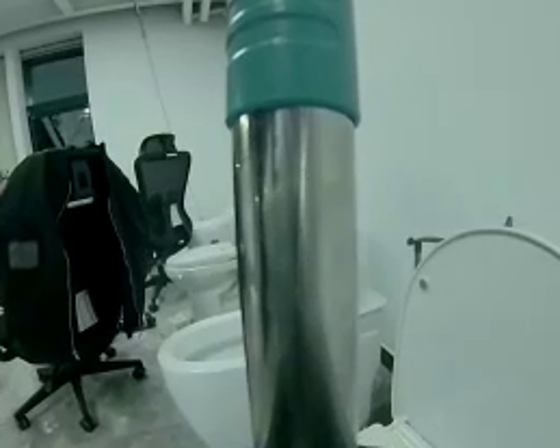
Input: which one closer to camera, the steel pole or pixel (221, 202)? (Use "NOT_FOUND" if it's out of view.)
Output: steel pole
